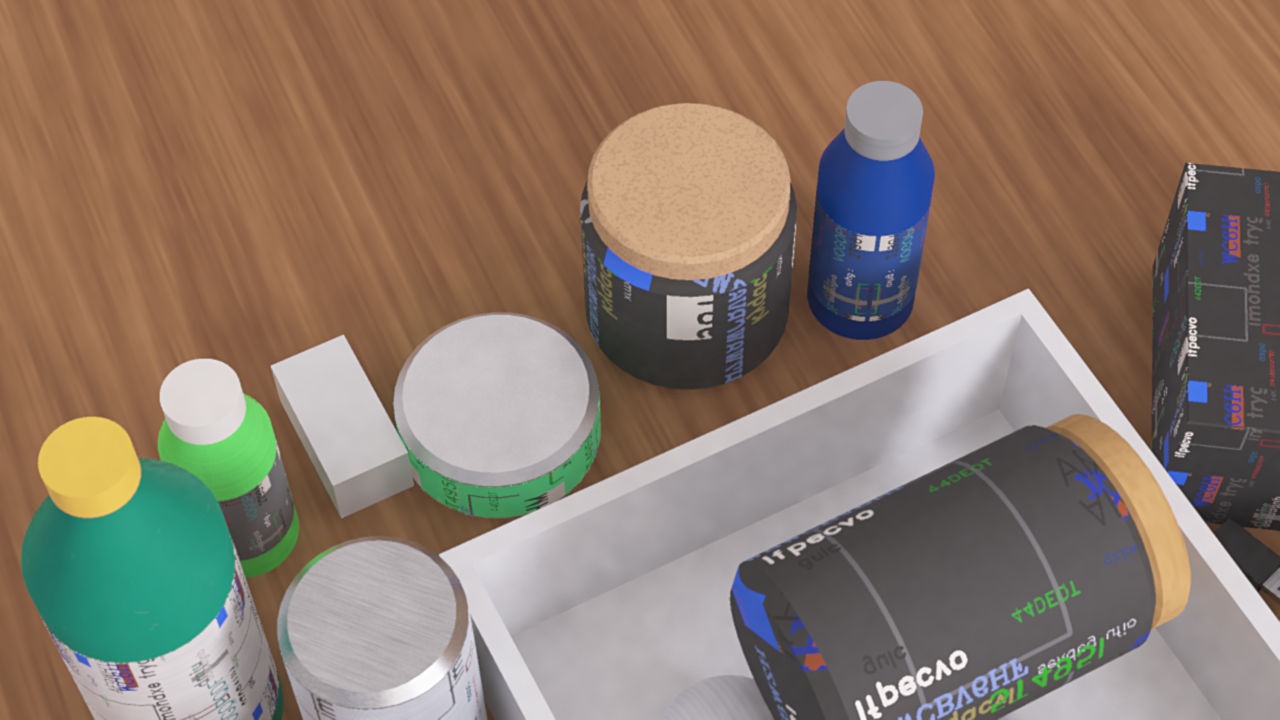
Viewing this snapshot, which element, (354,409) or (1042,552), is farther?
(354,409)

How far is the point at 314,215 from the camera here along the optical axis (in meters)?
1.00

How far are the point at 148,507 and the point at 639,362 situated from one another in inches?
10.57

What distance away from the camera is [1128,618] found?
76.2cm

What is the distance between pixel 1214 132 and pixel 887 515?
13.99 inches

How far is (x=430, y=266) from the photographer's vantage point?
98.6cm

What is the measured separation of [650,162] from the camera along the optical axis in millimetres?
897

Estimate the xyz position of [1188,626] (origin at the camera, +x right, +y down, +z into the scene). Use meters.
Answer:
(0.212, 0.103, 0.853)

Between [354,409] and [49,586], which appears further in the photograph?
[354,409]

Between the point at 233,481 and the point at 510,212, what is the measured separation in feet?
0.72

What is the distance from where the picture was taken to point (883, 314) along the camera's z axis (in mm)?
948

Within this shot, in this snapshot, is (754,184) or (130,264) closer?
(754,184)

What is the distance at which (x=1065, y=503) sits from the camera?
75.6cm

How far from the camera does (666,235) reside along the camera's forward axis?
876mm

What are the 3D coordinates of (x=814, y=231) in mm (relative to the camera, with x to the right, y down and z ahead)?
(74, -54, 930)

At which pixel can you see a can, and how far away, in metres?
(498,414), 0.902 metres

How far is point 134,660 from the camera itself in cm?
75.1

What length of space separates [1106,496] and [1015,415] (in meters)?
0.17
